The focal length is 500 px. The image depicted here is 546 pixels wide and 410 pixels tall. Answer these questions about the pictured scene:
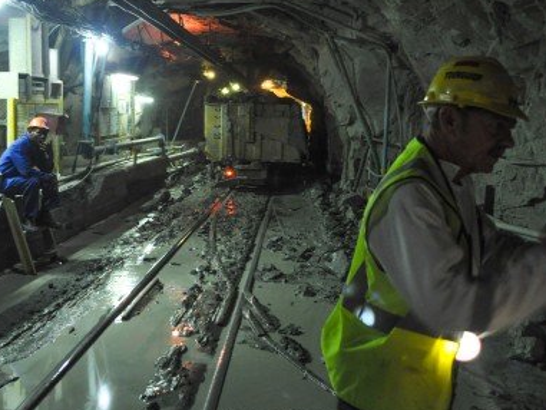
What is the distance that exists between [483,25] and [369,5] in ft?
8.29

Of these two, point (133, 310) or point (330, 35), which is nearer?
point (133, 310)

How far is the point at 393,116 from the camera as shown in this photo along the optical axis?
9.66 meters

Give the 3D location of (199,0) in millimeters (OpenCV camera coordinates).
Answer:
(-1432, -3993, 9522)

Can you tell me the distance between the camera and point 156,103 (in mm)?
26425

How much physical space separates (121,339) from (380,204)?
14.4 feet

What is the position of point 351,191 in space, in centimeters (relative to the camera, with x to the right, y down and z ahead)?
(212, -39, 1383)

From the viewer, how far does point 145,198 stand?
14294mm

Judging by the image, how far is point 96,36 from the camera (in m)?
11.6

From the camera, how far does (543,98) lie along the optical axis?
5.38 m

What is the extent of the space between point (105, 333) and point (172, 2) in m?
6.97

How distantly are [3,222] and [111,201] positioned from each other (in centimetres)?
452

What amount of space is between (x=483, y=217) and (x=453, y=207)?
468 millimetres

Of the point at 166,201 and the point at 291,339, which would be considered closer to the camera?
the point at 291,339

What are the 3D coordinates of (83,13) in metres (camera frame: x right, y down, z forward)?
(-4.33, -4.37, 10.98)

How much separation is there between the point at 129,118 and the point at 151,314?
41.9 feet

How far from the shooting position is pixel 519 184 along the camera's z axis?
612 centimetres

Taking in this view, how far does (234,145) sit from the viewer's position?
16488 mm

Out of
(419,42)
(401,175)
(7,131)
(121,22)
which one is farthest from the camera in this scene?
(121,22)

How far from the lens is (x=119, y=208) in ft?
41.0

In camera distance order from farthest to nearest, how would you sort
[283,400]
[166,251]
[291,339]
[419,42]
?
[166,251]
[419,42]
[291,339]
[283,400]

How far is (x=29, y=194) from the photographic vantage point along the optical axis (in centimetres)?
762

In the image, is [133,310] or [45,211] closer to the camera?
[133,310]
